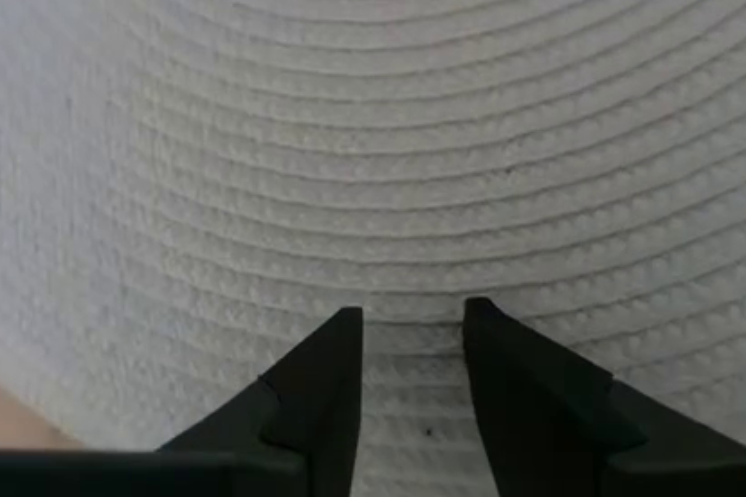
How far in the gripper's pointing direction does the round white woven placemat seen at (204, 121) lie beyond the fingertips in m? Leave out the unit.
0.024
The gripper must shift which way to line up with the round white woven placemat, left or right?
left
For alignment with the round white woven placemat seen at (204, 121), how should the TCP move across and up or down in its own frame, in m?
0.044 left; 0.036 up
